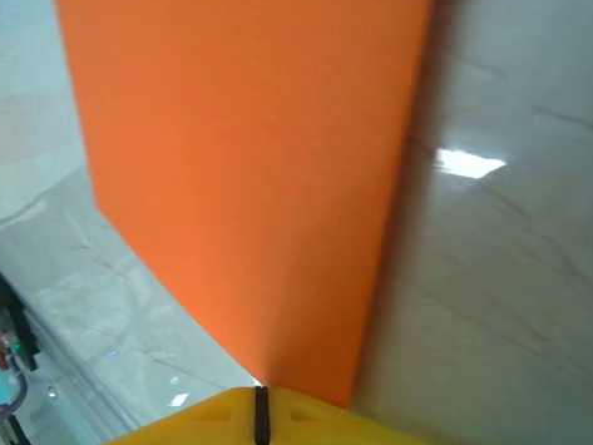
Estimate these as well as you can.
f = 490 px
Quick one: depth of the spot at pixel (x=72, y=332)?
roughly 239 millimetres
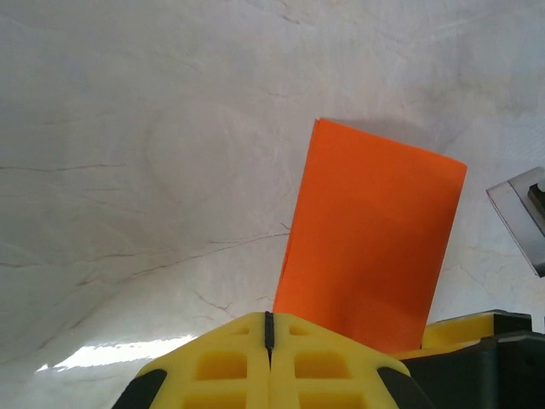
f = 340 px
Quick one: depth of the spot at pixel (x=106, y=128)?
roughly 90 millimetres
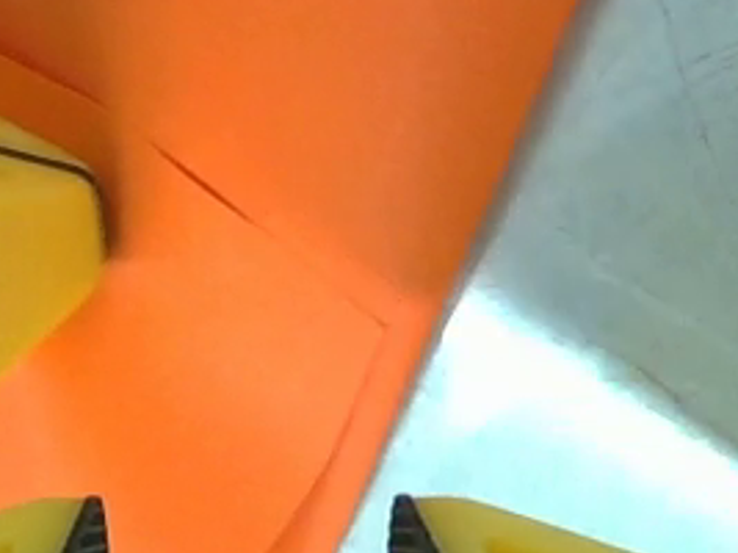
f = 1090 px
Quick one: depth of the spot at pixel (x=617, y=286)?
roughly 110 millimetres
